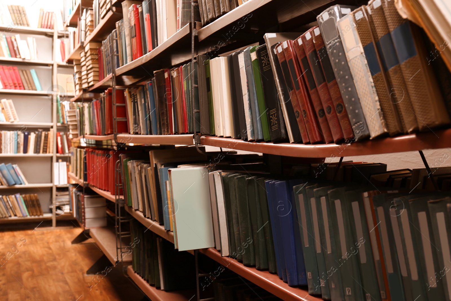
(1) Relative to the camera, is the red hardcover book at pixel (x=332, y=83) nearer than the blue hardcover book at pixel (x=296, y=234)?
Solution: yes
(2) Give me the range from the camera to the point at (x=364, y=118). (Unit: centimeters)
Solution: 90.2 centimeters
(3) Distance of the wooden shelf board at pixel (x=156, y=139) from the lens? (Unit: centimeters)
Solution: 182.3 centimeters
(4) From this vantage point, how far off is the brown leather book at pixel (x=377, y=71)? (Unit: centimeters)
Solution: 87.3 centimeters
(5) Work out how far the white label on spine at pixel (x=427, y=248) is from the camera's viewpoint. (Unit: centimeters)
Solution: 85.6 centimeters
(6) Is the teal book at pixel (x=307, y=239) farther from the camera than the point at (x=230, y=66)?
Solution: no
